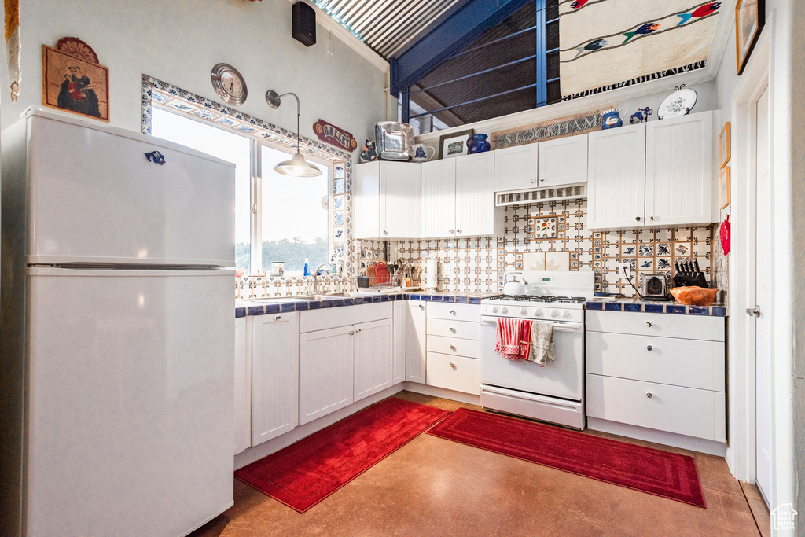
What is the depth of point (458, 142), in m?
3.98
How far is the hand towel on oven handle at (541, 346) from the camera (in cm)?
278.1
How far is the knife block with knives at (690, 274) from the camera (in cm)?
284.6
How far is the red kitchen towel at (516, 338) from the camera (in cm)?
287.1
